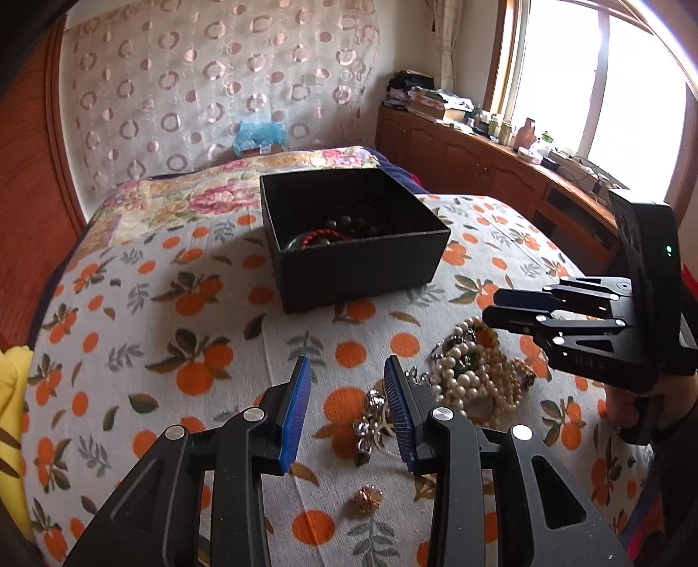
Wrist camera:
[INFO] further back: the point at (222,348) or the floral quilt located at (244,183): The floral quilt located at (244,183).
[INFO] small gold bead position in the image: (369,498)
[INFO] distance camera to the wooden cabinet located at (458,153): 53.1 inches.
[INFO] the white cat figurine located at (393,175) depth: White cat figurine not visible.
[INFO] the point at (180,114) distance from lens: 48.4 inches.
